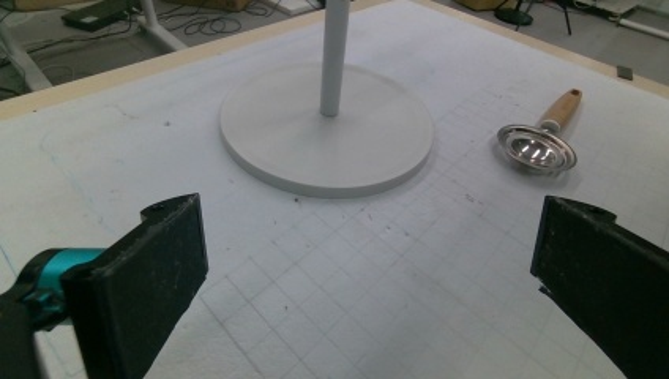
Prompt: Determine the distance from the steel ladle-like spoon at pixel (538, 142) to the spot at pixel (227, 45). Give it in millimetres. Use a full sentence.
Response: The vector from the steel ladle-like spoon at pixel (538, 142) to the spot at pixel (227, 45) has a length of 386 millimetres.

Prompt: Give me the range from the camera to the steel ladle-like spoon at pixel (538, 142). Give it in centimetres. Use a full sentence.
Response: The steel ladle-like spoon at pixel (538, 142) lies at roughly 33.5 centimetres from the camera.

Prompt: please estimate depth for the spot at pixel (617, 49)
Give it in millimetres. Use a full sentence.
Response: The spot at pixel (617, 49) has a depth from the camera of 2186 millimetres.

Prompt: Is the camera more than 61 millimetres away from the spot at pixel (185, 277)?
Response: Yes

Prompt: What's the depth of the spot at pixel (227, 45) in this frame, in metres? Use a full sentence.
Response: From where the picture was taken, the spot at pixel (227, 45) is about 0.446 metres away.

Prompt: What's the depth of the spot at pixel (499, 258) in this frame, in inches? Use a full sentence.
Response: In this image, the depth of the spot at pixel (499, 258) is roughly 9.9 inches.

